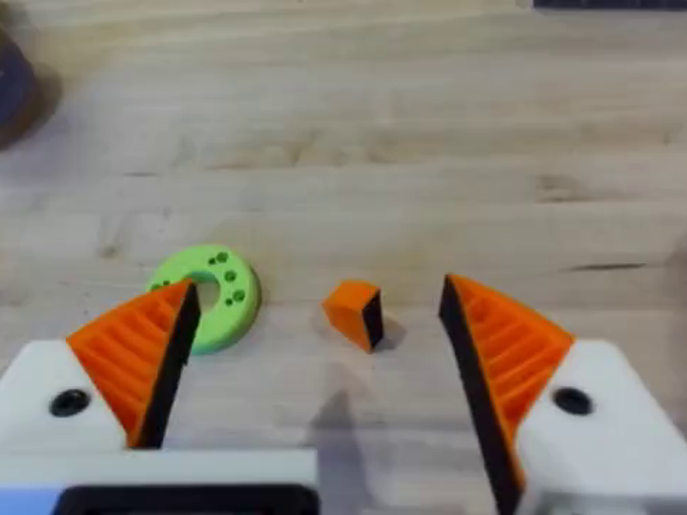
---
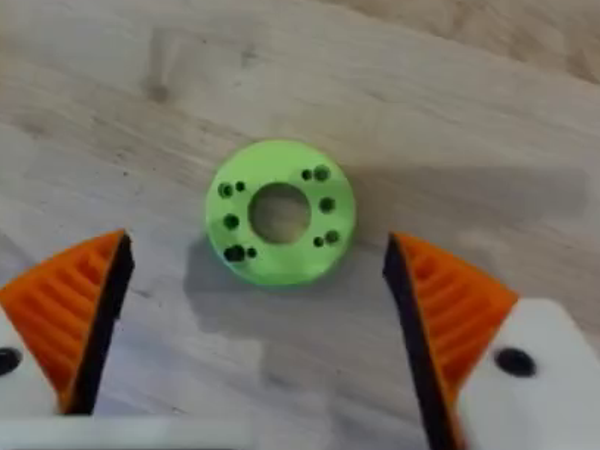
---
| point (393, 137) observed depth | 335 mm |
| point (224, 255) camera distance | 320 mm |
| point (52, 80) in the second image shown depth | 336 mm |
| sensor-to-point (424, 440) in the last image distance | 343 mm |
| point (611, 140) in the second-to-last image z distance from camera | 449 mm |
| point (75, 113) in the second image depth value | 336 mm |
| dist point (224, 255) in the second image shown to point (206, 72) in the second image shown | 116 mm |
